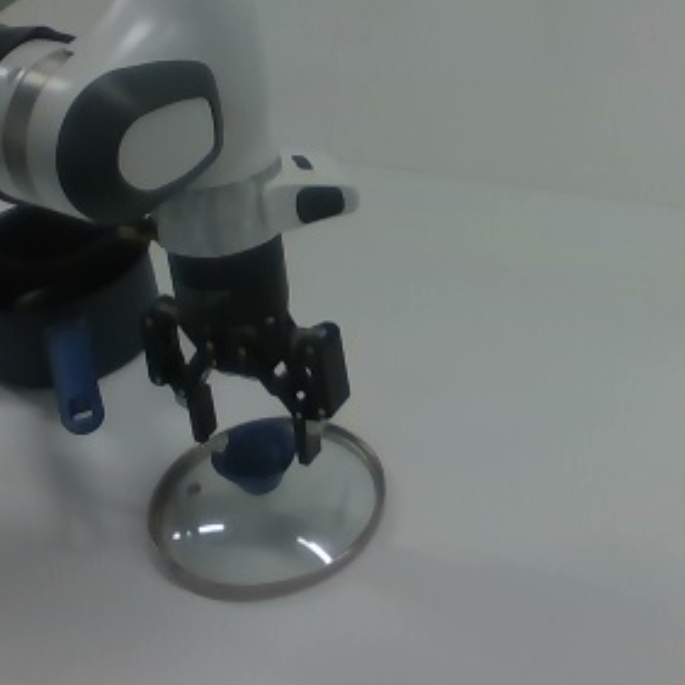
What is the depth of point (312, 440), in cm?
98.3
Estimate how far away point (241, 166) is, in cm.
88.5
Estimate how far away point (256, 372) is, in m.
0.96
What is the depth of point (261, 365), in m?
0.96
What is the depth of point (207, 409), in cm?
103.1
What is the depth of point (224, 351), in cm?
97.5
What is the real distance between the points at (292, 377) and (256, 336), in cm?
3.9
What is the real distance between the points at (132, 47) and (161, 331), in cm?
24.9
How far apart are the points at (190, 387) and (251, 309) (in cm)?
10.4
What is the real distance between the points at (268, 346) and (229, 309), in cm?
4.4
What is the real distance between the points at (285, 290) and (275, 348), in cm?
3.8
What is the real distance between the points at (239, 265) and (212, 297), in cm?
2.7
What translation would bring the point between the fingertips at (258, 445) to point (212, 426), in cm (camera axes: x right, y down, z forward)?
-3.4, -1.1, 2.0
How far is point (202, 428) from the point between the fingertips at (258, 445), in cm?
4.2
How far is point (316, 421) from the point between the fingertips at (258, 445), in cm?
6.2
